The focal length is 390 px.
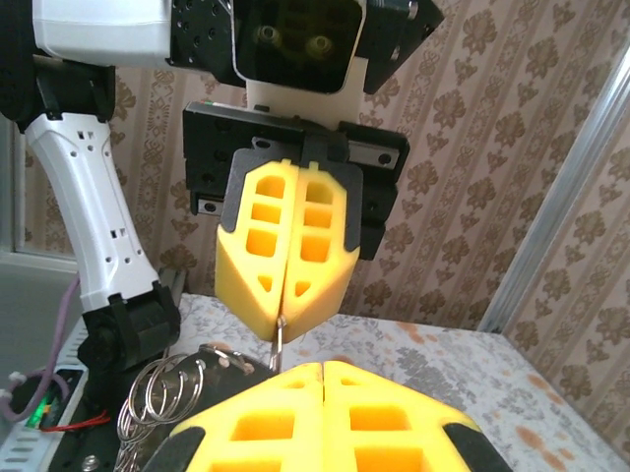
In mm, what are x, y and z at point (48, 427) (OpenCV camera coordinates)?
(-281, 200, 397)

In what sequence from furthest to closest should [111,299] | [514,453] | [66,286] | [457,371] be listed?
[457,371], [66,286], [514,453], [111,299]

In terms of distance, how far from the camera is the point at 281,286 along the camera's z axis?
0.13 m

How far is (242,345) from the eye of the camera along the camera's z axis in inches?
23.65

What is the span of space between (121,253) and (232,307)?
0.30 meters

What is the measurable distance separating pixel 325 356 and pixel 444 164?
432 millimetres

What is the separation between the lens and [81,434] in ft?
1.29

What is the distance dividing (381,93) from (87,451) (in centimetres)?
65.2

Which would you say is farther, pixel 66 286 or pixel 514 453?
pixel 66 286

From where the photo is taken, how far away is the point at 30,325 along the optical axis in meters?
0.51

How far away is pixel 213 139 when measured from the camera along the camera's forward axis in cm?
16.4

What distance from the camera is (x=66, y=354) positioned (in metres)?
0.49

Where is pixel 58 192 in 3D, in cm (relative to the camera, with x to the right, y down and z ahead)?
(-25.6, -4.3, 37.6)

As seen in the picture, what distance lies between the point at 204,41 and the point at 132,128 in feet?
1.48

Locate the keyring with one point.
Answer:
(163, 393)

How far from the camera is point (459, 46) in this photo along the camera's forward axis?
0.67m

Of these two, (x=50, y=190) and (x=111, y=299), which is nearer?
(x=111, y=299)

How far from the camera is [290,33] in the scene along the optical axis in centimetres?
13.3
